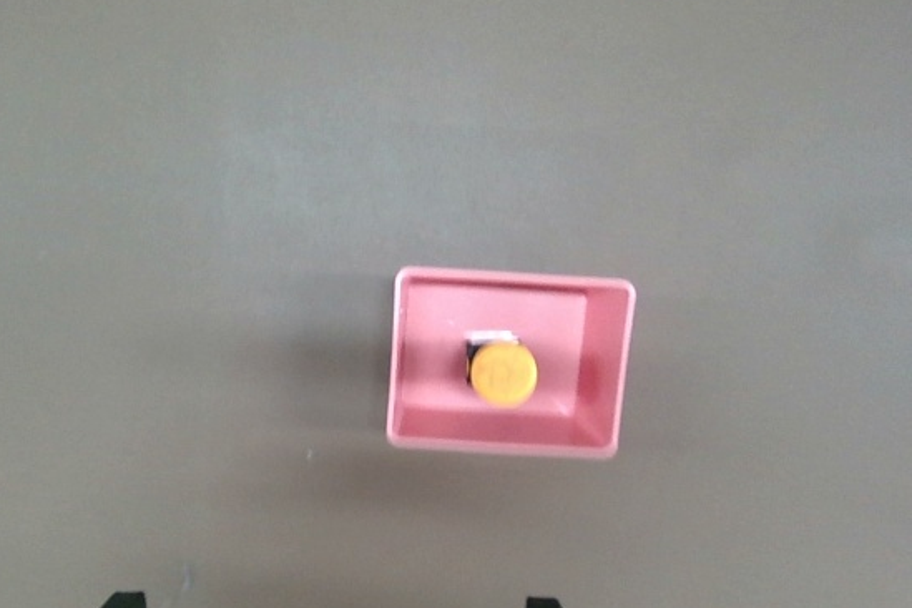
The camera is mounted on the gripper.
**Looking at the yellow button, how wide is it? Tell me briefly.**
I'd estimate 0.040 meters.

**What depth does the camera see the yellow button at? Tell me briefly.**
Around 0.382 meters.

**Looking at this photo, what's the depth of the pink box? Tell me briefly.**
About 0.458 meters from the camera.

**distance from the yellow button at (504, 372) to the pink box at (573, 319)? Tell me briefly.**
Looks like 0.107 meters.

